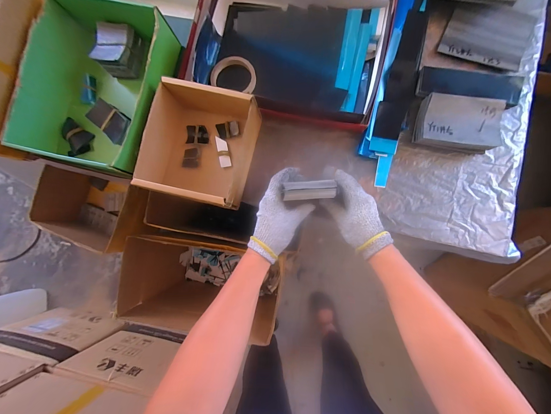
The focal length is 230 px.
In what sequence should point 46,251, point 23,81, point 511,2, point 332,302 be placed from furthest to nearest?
point 46,251
point 332,302
point 23,81
point 511,2

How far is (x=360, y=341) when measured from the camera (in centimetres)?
105.7

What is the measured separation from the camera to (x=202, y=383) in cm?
28.2

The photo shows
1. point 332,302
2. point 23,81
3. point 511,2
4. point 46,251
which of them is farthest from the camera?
point 46,251

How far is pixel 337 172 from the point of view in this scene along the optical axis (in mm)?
394

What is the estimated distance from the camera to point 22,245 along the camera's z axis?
1452 mm

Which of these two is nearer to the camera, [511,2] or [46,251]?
[511,2]

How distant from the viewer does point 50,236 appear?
4.509 ft

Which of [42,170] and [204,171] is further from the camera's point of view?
[42,170]

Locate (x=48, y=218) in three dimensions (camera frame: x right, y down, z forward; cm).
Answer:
(-83.3, 4.0, 85.5)

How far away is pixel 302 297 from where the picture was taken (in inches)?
47.82

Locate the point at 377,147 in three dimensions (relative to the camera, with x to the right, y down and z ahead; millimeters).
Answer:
(195, -113, 445)

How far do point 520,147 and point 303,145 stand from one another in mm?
402

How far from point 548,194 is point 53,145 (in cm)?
199.6

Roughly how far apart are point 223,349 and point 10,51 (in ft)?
2.290

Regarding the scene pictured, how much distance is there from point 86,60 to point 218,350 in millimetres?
687

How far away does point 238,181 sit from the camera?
1.377ft

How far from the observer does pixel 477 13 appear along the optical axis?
45.5cm

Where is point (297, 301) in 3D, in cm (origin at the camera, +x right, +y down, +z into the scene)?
(11.4, 49.3, 122.1)

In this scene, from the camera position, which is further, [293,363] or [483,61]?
[293,363]

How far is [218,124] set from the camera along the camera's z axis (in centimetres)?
49.0

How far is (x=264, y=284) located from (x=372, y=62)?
956mm

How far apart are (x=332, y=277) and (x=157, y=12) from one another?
3.704ft
